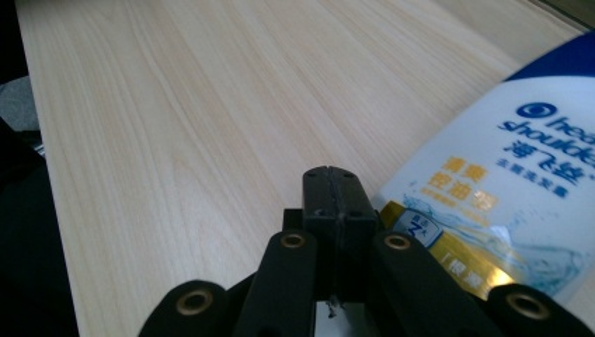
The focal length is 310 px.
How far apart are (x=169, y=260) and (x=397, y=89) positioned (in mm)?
137

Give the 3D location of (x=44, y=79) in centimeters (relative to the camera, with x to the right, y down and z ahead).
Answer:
(-17.5, -6.2, 21.0)

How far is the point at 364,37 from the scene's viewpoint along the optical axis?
0.555 ft

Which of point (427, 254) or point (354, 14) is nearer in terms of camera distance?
point (427, 254)

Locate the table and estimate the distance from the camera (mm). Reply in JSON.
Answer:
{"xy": [176, 106], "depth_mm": 176}

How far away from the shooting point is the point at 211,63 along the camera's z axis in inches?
7.25

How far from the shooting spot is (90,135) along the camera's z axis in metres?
0.18

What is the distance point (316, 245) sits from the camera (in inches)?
2.72

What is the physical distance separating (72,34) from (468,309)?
29.0 cm

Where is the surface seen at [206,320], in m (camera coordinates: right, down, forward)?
(-0.015, 0.026, 0.051)

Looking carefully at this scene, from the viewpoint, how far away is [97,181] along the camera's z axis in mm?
165

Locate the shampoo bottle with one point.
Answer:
(505, 174)

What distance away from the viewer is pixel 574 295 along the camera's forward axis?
0.10 meters

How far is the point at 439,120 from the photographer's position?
141 mm

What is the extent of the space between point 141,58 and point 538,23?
0.745 feet

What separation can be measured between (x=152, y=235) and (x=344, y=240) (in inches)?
4.29

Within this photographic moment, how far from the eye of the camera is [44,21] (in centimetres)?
24.0

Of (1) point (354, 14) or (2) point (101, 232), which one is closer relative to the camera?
(2) point (101, 232)
